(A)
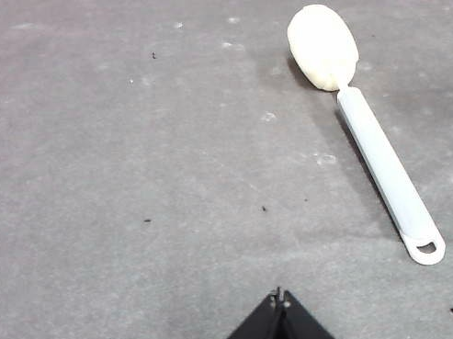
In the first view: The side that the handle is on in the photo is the right.
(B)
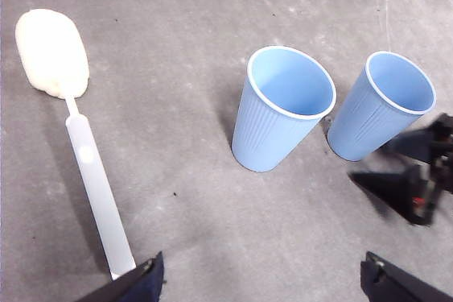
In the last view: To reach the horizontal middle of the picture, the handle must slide right.
